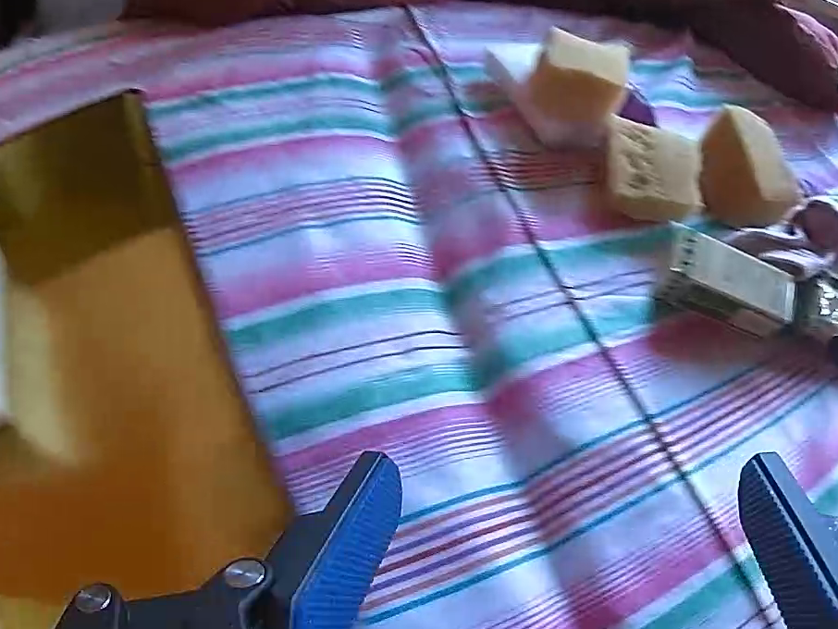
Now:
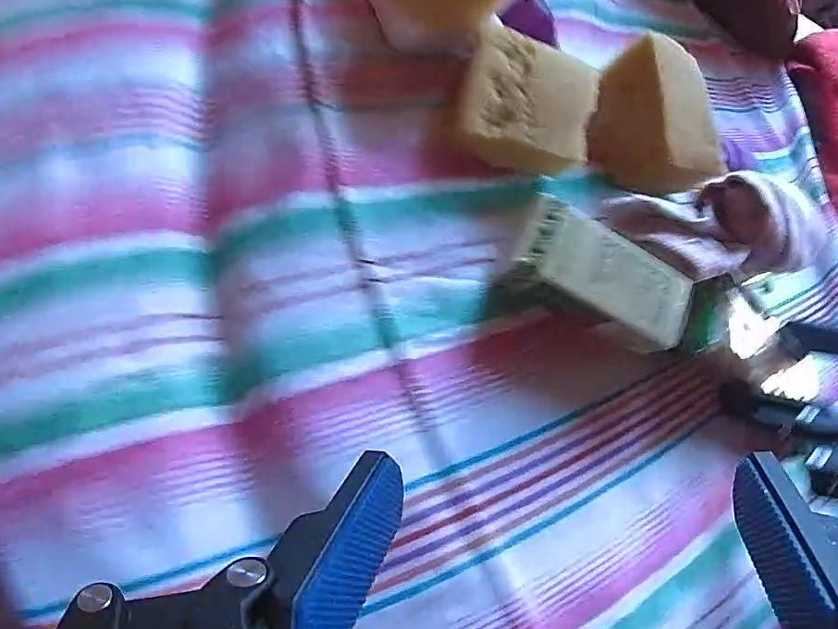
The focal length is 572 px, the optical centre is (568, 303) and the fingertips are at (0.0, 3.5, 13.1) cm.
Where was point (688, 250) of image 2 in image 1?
[789, 257]
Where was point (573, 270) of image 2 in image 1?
[712, 273]
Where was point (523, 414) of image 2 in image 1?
[693, 381]
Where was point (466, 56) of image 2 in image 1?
[599, 144]
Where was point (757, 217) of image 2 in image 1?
[835, 226]
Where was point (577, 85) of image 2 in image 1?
[684, 153]
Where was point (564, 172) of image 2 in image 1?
[687, 218]
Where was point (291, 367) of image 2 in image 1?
[529, 357]
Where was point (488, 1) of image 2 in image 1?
[610, 101]
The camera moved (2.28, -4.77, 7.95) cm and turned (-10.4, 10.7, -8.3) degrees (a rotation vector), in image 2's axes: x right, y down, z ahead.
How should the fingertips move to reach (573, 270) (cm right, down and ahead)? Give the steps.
In image 1: (712, 273)
Lens distortion: small
Without the rotation = (712, 273) rotated by (10.4, -10.7, 8.3) degrees = (615, 183)
Shift in y = 183 - 270 = -87 px
Pixels from centre = 183 - 303 = -120 px
Depth = (focal length · move down - pixels from centre · move ahead) / shift = (572 · (-4.77) - (-120) · 7.95) / (-87) = (-2728.44 - (-954)) / (-87) = -1774.44 / (-87) = 20.4 cm
Right of the camera = (x - centre x) · depth / focal length = (573 - 568) · 20.4 / 572 = 0.2 cm
Down from the camera = (y - centre y) · depth / focal length = (270 - 303) · 20.4 / 572 = -1.2 cm
From the fingertips = (right, down, depth) - fingertips = (0.2, -1.2, 20.4) - (0.0, 3.5, 13.1) = (0.2, -4.7, 7.3) cm
Would closing now pinch that exact spot? no
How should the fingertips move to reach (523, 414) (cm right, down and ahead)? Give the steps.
In image 1: (693, 381)
Lens distortion: small
Without the rotation = (693, 381) rotated by (10.4, -10.7, 8.3) degrees = (579, 285)
Shift in y = 285 - 414 = -129 px
Pixels from centre = 285 - 303 = -18 px
Depth = (focal length · move down - pixels from centre · move ahead) / shift = (572 · (-4.77) - (-18) · 7.95) / (-129) = (-2728.44 - (-143.1)) / (-129) = -2585.34 / (-129) = 20.0 cm
Right of the camera = (x - centre x) · depth / focal length = (523 - 568) · 20.0 / 572 = -1.6 cm
Down from the camera = (y - centre y) · depth / focal length = (414 - 303) · 20.0 / 572 = 3.9 cm
From the fingertips = (right, down, depth) - fingertips = (-1.6, 3.9, 20.0) - (0.0, 3.5, 13.1) = (-1.6, 0.4, 6.9) cm
Would closing now pinch that exact spot? no
